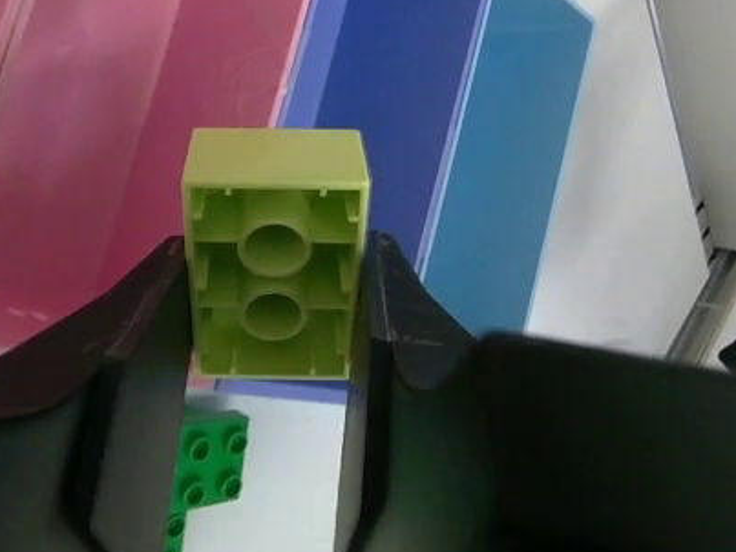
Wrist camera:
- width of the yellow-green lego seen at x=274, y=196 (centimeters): 3.2
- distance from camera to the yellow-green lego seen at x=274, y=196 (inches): 5.1
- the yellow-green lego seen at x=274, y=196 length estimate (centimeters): 4.8
